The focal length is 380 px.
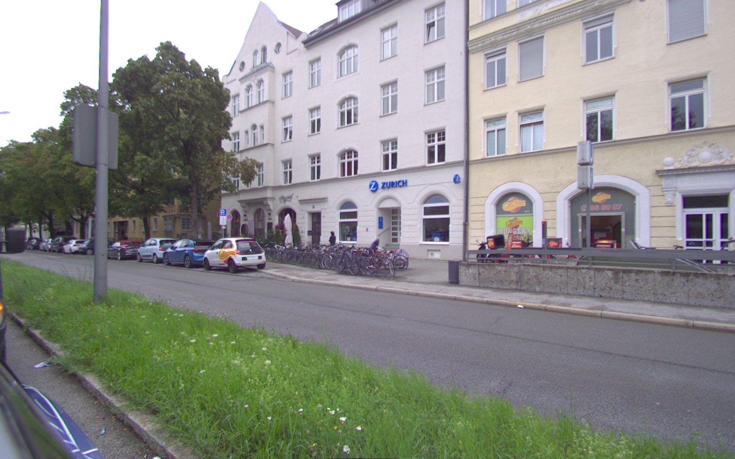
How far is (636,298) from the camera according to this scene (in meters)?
8.69

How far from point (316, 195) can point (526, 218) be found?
15.1 metres

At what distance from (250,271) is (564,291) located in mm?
13868

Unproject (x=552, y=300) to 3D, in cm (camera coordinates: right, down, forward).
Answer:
(447, 165, 896)

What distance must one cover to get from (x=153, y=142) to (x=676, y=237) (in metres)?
27.9

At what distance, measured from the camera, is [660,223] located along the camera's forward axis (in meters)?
15.0

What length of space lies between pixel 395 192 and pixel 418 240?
11.0 ft

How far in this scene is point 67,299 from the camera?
6.31 m

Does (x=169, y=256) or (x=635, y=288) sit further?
(x=169, y=256)

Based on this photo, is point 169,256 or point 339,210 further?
point 339,210

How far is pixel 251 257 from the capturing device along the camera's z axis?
17.5 metres

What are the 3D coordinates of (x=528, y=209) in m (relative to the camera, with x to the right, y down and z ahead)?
(8.10, -0.89, 18.51)

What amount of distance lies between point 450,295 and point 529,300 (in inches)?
76.3

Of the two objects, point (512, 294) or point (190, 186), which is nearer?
point (512, 294)

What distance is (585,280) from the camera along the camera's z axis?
9394 mm

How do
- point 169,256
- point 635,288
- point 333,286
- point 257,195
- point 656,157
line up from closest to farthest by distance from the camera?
point 635,288 < point 333,286 < point 656,157 < point 169,256 < point 257,195

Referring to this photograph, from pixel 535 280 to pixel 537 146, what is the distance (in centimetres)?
1062

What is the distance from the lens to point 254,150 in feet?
108

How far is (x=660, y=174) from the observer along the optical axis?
15.1 metres

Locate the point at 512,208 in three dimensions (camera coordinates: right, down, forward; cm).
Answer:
(750, -95, 1901)

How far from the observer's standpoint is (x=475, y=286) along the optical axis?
36.8ft

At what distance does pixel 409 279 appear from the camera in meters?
13.9

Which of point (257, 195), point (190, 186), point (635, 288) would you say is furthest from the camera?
point (257, 195)
